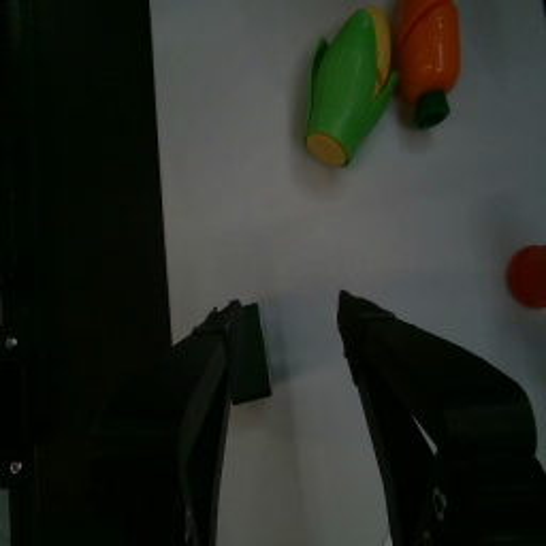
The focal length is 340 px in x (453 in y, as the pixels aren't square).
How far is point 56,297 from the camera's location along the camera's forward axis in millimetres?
227

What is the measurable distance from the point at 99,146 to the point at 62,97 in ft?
0.135

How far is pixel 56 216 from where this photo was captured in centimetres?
23.3

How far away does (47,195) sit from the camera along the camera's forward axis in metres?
0.235

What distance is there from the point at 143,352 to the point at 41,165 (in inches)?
5.01

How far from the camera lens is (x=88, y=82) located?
9.55 inches

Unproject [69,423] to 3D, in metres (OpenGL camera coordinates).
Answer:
(-0.136, -0.075, -0.219)

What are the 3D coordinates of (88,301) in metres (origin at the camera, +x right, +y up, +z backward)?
(-0.127, -0.016, -0.226)

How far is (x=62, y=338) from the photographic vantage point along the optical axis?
22.4cm

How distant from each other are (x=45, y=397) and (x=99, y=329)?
4.8 centimetres

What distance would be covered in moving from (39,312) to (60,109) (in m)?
0.110

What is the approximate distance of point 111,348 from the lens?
0.729ft

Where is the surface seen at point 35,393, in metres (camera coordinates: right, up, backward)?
(-0.158, -0.061, -0.219)

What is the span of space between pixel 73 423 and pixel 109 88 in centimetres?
17.7

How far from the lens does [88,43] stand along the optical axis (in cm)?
24.5

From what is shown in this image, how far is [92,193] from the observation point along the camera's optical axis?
0.767 feet

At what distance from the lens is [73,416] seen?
21.9 centimetres

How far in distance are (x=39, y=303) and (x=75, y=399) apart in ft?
0.182
